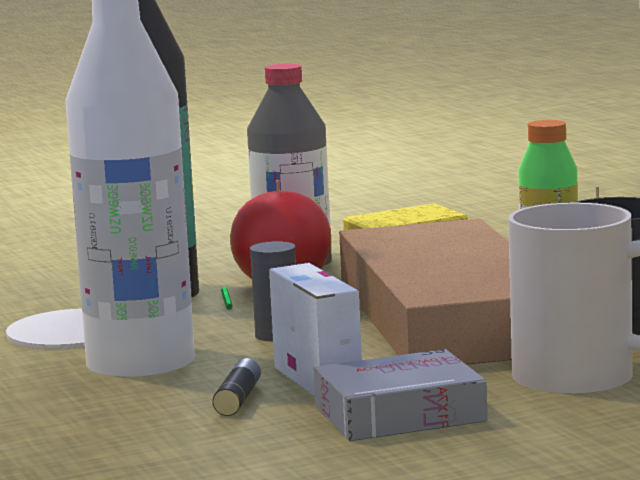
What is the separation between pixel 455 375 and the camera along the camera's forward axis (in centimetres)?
118.5

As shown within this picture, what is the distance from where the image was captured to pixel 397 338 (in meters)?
1.320

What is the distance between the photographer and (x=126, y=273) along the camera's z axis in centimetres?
129.0

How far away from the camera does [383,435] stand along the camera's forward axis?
116.3 cm

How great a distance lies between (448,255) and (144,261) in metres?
0.246

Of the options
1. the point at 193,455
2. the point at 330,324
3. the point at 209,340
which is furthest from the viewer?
the point at 209,340

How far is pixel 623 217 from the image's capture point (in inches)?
49.09

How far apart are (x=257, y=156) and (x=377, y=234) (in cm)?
13.2

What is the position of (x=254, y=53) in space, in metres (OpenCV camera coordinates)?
(-0.097, -0.275, 2.837)

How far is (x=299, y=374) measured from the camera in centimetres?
126.6

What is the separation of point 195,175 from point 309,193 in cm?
43.1

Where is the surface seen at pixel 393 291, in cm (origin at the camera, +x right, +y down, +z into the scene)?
(5.1, 3.5, 132.3)

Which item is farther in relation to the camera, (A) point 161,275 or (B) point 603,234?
(A) point 161,275

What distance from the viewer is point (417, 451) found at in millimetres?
1136

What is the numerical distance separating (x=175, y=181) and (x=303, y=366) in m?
0.155

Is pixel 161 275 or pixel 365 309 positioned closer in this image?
pixel 161 275

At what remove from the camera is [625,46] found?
2.726 m
